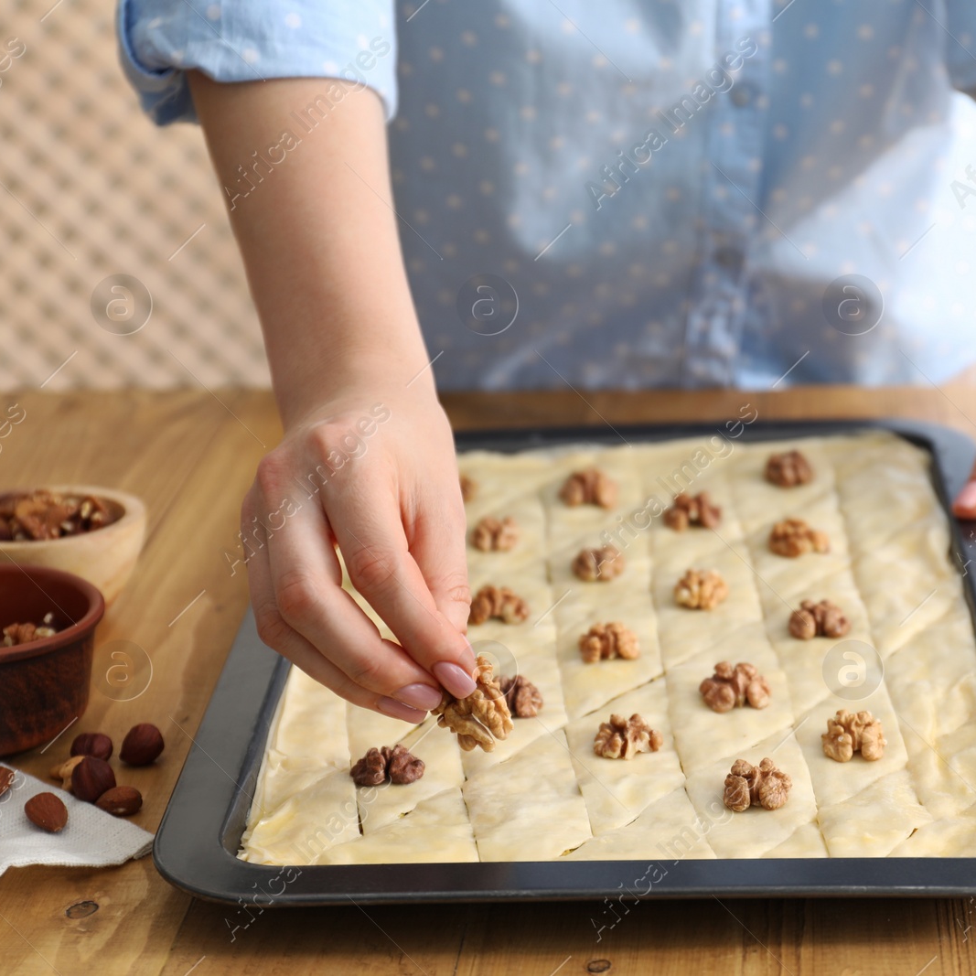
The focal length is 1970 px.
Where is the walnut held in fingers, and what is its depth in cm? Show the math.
Pixel: (477, 713)
Edge pixels: (465, 751), (491, 661)
Size in pixels = sqrt((491 - 465)**2 + (751 - 661)**2) = 94 px
True size ~ 2.9 cm
Depth = focal length * true size / size in pixels = 1970 * 2.9 / 94 = 60.8 cm
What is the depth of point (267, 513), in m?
0.59
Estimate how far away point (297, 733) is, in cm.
67.5
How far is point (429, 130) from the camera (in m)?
0.85
